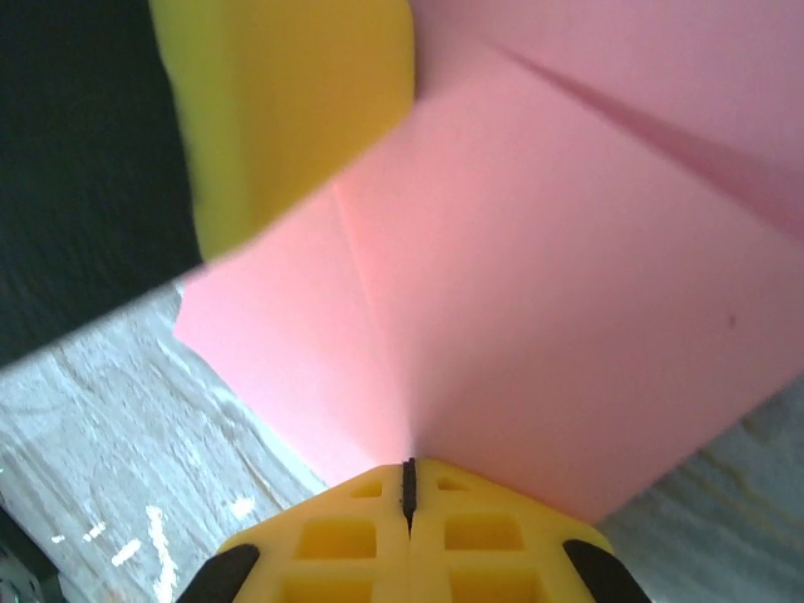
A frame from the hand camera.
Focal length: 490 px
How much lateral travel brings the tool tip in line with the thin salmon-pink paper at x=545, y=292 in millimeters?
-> 19 mm to the right.
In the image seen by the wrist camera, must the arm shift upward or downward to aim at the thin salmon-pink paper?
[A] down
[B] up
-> [B] up
